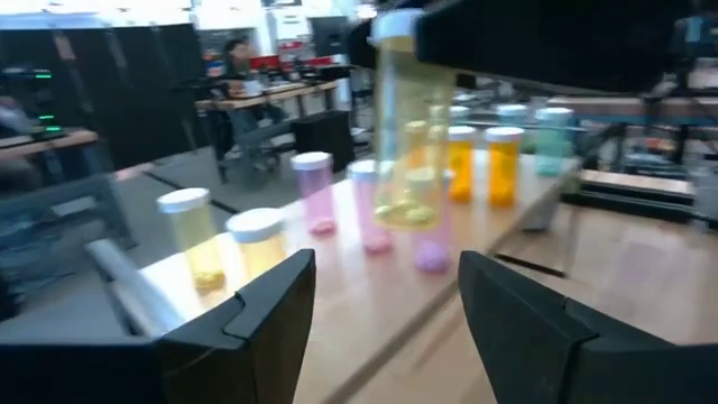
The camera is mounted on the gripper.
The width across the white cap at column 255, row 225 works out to 25 mm.
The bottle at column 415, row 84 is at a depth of 99 mm.
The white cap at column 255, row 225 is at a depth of 173 mm.
